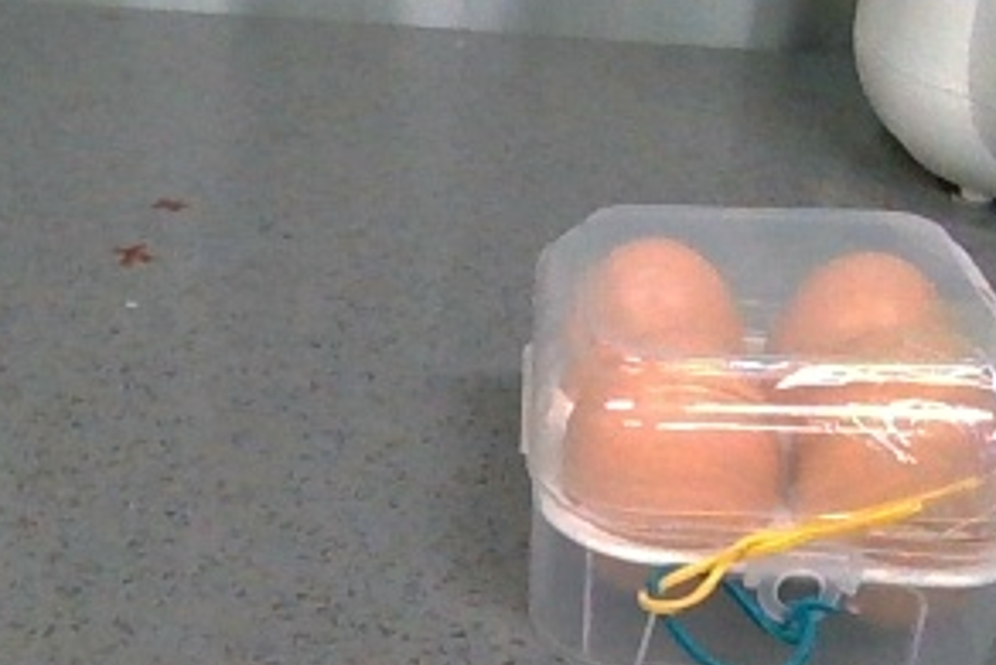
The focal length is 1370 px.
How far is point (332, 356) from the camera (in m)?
0.384
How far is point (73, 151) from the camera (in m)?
0.527
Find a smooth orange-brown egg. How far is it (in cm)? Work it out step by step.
Position in the image: (670, 455)
Edge pixels: (563, 448), (781, 464)
Size in the image = √((781 - 563)² + (464 - 448)²) = 219 px
Physical size ≈ 4.1 cm
Depth = focal length · physical size / size in the image = 1370 · 4.1 / 219 = 25.6 cm
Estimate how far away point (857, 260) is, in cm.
29.9
